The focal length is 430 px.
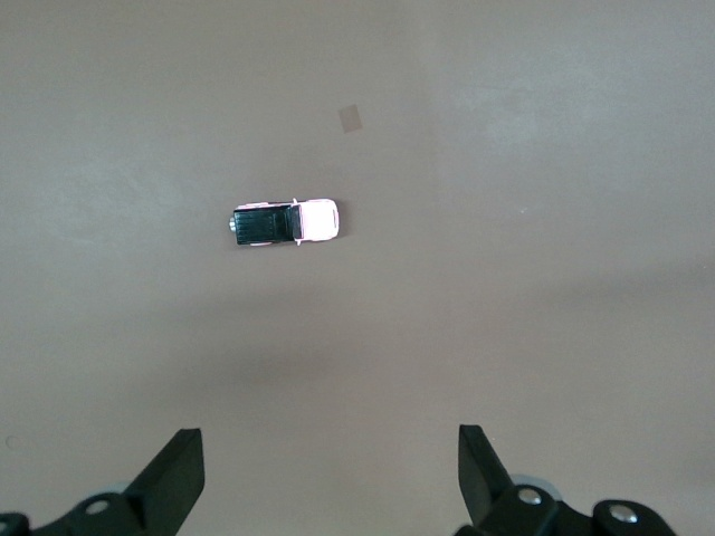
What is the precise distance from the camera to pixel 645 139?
0.520 metres

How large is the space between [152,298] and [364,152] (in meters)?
0.346

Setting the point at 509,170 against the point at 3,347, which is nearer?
the point at 509,170

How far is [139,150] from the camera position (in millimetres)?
550

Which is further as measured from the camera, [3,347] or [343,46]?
[3,347]

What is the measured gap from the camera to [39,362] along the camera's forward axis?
0.610 meters

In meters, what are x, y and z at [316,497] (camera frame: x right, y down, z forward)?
(-0.065, 0.331, 0.633)

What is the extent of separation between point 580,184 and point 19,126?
71.4 cm

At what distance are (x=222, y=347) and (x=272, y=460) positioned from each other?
182mm

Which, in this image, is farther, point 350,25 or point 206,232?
point 206,232

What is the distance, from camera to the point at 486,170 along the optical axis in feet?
1.758

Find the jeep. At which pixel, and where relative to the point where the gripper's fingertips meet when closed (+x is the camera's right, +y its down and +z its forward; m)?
(286, 221), offset (-0.080, -0.124, 0.362)

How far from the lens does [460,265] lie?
0.560 m

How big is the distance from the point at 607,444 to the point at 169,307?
0.634 metres

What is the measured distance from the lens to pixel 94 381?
613mm

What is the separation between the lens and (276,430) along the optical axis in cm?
61.5

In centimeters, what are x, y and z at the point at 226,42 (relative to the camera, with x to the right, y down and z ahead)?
(-16.3, -27.9, 52.1)

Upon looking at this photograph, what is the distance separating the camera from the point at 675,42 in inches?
19.63
